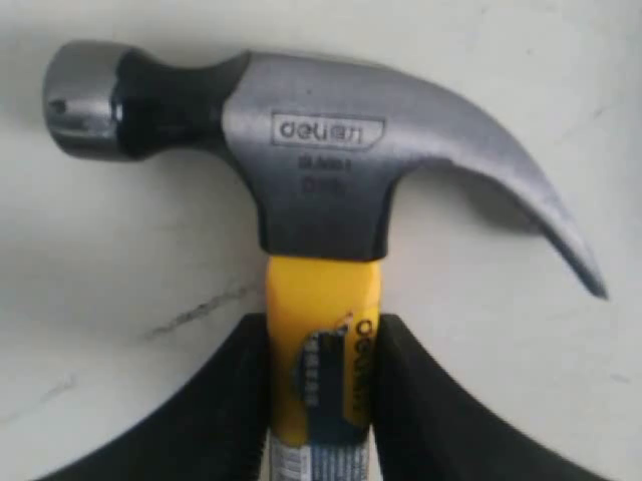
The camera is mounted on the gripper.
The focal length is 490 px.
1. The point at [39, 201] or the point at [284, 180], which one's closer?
The closer one is the point at [284, 180].
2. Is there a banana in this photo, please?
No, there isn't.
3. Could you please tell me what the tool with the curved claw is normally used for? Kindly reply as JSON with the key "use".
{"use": "driving in nails and pulling them out"}
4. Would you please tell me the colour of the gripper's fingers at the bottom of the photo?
The gripper's fingers are black.
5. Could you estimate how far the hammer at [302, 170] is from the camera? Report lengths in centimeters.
Its depth is about 8.2 cm.
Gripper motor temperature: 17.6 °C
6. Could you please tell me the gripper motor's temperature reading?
The gripper motor's temperature reading is 17.6 °C.
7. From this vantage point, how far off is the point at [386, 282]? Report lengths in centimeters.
Roughly 12.1 cm from the viewpoint.
